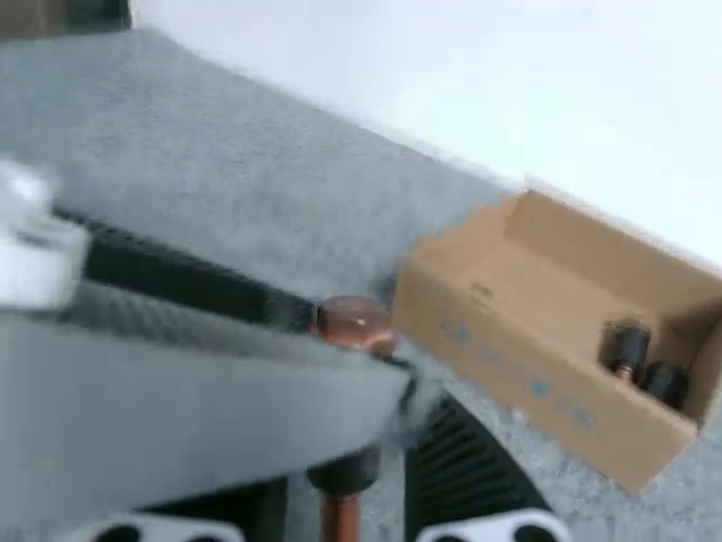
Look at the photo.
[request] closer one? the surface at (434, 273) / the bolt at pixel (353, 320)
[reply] the bolt at pixel (353, 320)
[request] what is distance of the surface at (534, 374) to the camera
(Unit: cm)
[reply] 24.2 centimeters
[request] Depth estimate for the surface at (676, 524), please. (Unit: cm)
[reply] 22.3 centimeters
